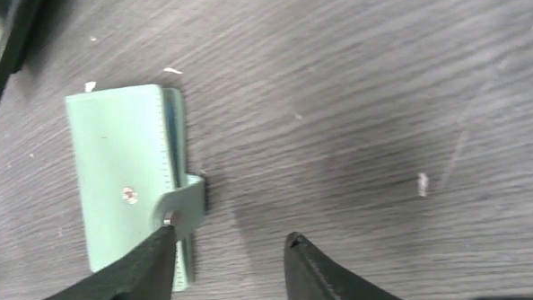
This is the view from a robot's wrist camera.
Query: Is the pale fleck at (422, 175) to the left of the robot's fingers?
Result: nope
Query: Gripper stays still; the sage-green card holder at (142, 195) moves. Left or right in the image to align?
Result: right
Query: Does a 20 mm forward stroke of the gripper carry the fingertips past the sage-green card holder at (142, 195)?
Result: nope
